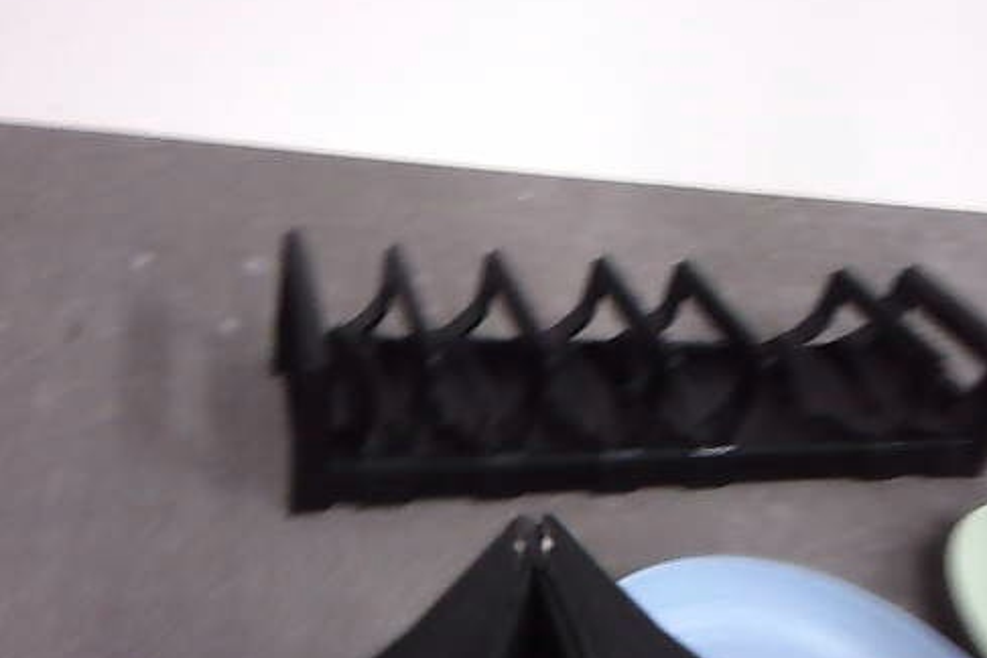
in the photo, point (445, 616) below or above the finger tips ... below
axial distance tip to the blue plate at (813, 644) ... 206 mm
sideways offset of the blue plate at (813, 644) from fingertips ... 117 mm to the right
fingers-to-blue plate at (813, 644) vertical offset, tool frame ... 175 mm down
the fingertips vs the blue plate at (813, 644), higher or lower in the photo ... higher
